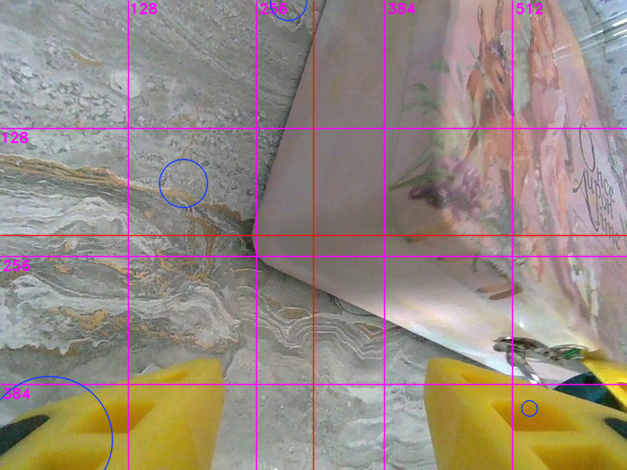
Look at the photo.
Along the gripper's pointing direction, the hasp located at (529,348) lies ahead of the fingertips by 5.5 centimeters.
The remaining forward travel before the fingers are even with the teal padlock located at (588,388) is 4.9 centimeters.
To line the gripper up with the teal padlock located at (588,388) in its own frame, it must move 5.5 centimeters down.
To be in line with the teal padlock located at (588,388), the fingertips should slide 11.1 centimeters to the right.
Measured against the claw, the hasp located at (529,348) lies right.
